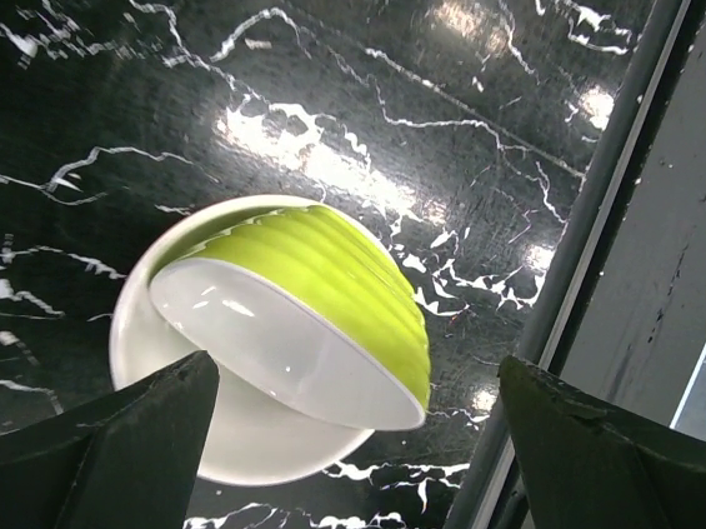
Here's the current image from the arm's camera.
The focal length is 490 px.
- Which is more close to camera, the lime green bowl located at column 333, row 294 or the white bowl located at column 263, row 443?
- The lime green bowl is closer.
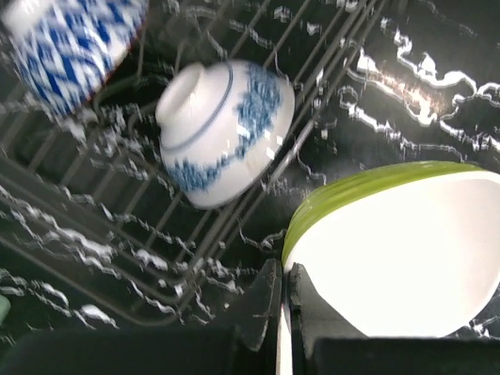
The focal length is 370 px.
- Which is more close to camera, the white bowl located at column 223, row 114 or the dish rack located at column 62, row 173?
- The white bowl is closer.
